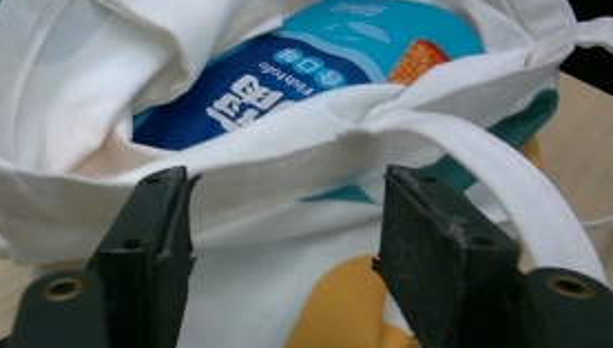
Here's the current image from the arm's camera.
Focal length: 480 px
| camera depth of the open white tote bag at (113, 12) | 23.4cm. |
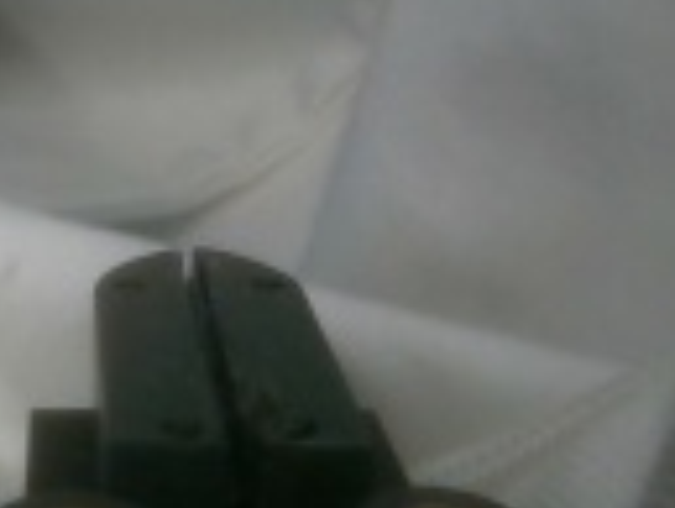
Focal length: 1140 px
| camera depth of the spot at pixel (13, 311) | 11.9cm. |
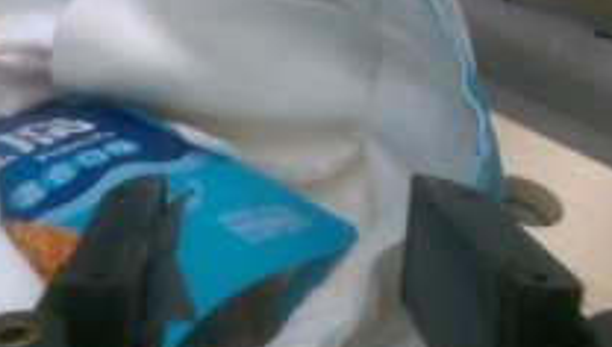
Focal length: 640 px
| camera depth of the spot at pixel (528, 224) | 41.4cm. |
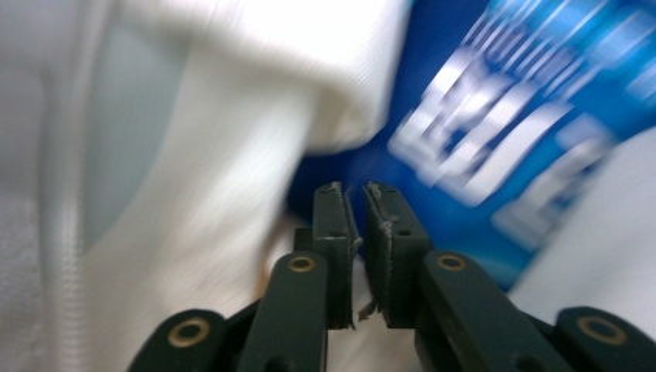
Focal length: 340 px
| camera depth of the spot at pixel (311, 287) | 6.3cm. |
